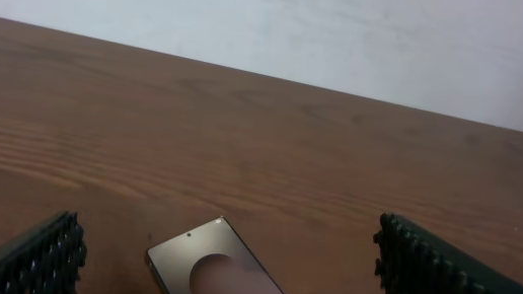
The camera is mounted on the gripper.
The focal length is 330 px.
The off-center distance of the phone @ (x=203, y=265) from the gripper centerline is 2.8 centimetres left.
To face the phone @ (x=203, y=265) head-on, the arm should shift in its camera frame down.
